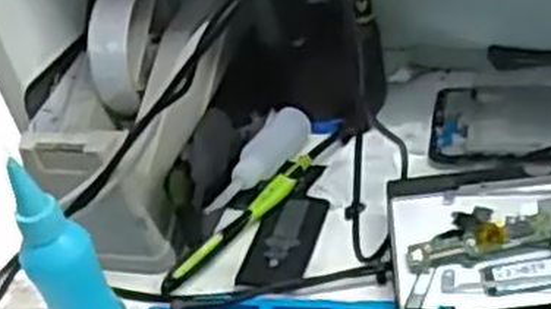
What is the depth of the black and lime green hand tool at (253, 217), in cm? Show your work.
Edges: (161, 294), (344, 130)
Actual span parallel to the image plane: about 14.9 cm
Span in pixels = sqrt((344 - 161)^2 + (294 - 130)^2) = 246 px
Focal length: about 940 px
Distance = focal length * actual span / span in pixels = 940 * 14.9 / 246 = 56.9 cm
